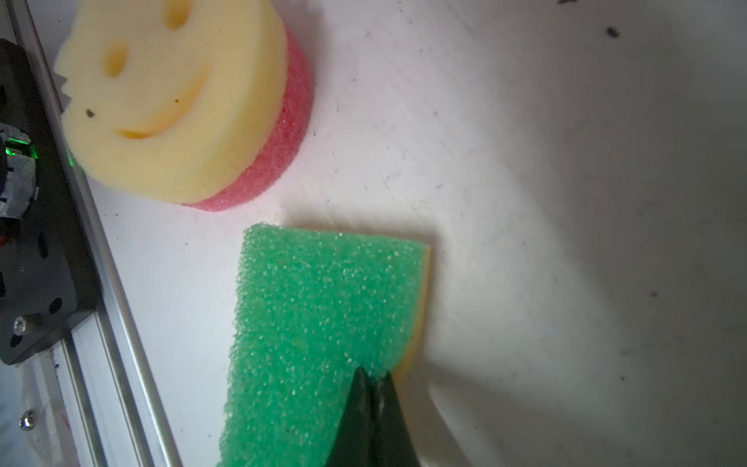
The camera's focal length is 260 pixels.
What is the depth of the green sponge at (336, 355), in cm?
10.4
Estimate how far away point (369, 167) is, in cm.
11.4
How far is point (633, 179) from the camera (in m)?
0.090
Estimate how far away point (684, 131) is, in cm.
8.7
